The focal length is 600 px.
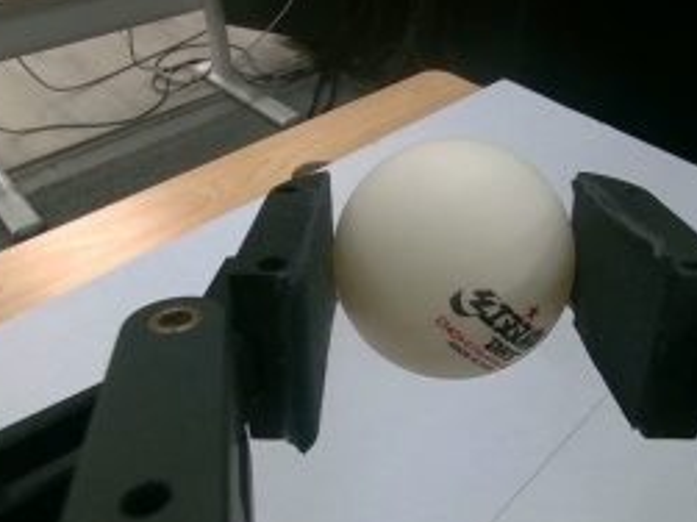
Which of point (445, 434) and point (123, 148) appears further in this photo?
point (123, 148)

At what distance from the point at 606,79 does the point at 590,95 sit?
6.4cm

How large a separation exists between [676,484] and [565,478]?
60 mm

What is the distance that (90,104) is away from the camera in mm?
2087

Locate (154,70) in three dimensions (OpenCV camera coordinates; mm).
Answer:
(-691, -685, 2269)

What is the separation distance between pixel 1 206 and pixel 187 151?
19.88 inches

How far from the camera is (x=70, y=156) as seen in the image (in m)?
1.846

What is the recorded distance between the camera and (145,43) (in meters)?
2.433

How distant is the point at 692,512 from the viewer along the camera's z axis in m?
0.289

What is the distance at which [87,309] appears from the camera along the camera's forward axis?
0.415 metres

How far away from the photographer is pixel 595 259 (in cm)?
10.0

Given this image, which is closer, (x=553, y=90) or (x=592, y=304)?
(x=592, y=304)

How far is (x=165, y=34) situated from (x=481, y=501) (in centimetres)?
254.8

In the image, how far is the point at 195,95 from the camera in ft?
6.959

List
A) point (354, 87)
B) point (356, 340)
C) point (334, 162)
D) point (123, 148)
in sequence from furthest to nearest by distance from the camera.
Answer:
point (354, 87), point (123, 148), point (334, 162), point (356, 340)

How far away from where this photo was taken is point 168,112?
2042mm

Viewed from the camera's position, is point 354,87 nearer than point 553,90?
No

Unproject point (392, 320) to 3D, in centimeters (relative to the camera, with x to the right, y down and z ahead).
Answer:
(0.8, 1.0, 10.5)

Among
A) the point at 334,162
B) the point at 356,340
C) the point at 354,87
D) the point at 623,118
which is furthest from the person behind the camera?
the point at 354,87

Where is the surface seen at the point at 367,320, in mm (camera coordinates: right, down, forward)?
(4, 11, 110)

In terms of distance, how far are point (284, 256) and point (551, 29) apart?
1.524 metres

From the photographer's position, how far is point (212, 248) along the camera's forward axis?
45.7 centimetres

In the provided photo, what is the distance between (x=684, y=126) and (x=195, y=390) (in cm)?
136.2
